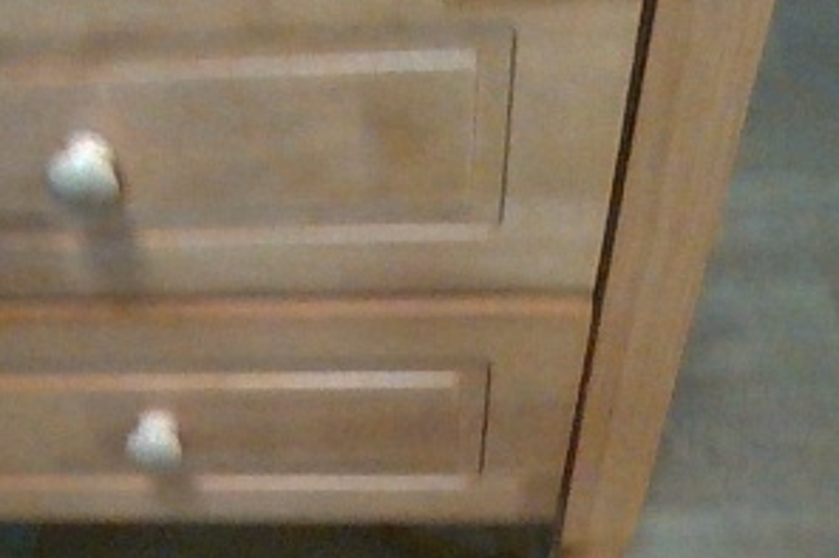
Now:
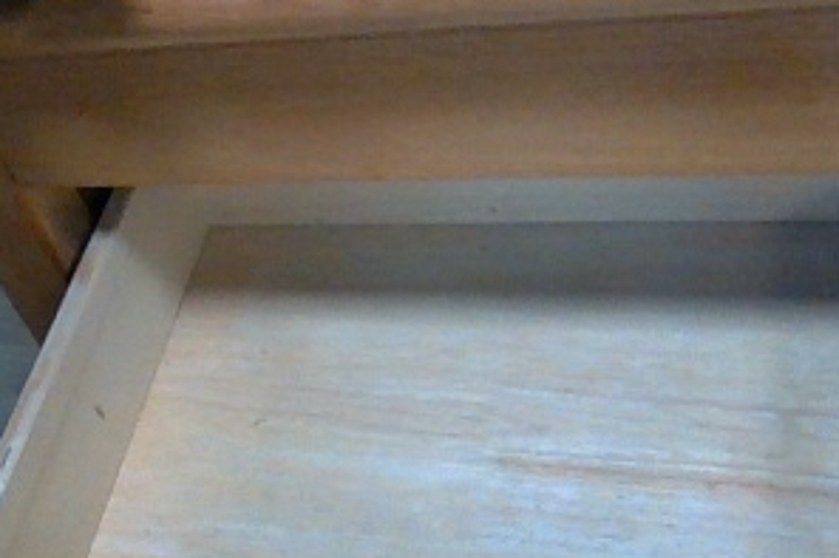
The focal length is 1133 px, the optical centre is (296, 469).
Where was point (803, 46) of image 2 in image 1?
out of view
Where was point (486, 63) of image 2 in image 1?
out of view
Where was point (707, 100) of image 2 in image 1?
out of view
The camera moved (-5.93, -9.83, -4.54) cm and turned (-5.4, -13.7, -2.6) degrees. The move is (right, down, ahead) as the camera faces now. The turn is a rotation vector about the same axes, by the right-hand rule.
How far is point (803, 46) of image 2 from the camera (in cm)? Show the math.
In image 1: out of view, so can't triangulate
Estimated depth ~ 31.1 cm
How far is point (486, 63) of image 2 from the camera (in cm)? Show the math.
In image 1: out of view, so can't triangulate
Estimated depth ~ 34.1 cm
